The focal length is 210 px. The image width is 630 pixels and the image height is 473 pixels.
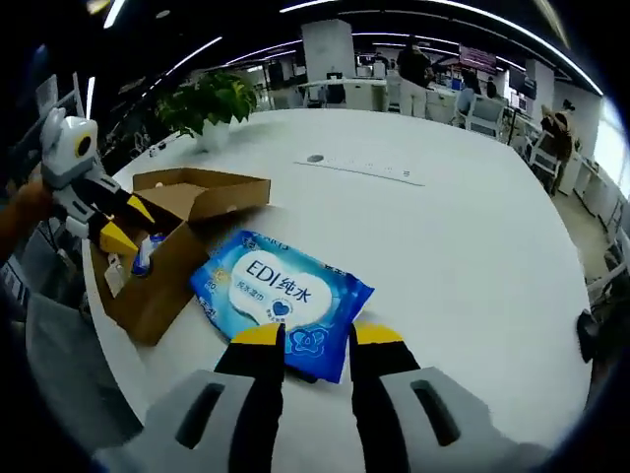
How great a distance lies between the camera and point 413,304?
0.20 meters

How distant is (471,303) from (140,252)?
445 millimetres

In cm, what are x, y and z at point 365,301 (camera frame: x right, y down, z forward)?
(4.4, 6.1, 17.5)

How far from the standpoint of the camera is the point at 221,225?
13.19 inches

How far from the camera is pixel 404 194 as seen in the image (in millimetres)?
342

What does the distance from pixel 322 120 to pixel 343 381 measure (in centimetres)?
81.8

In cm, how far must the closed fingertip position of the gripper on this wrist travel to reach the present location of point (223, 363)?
7.8

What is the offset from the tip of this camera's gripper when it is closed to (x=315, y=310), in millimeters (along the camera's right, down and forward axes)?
(-12, 15, 51)

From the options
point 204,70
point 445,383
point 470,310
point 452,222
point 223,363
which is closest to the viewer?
point 445,383

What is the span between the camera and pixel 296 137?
60.7 centimetres

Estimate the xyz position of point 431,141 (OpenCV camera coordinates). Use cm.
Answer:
(35.8, -28.3, 52.6)

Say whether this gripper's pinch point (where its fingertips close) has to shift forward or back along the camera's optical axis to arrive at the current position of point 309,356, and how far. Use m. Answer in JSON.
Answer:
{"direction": "forward", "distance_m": 0.022}

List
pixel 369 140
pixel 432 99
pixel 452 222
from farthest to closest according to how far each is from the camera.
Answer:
pixel 432 99, pixel 369 140, pixel 452 222

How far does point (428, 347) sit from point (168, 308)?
303mm

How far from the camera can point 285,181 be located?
41.1cm

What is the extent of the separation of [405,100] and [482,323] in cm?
268.3

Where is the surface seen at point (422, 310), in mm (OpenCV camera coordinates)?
(117, 86, 195)

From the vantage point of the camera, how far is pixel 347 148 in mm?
504

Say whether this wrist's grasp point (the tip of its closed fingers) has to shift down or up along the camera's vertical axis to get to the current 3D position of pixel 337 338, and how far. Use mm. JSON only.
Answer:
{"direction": "down", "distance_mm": 33}

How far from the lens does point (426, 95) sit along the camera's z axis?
186.4 cm

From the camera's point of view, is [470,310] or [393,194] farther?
[393,194]

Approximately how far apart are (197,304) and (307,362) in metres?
0.17

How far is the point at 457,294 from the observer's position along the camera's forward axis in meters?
0.20

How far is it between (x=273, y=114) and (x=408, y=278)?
1.04 meters

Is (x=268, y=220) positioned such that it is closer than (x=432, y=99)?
Yes

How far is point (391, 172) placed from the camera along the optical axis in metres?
0.40
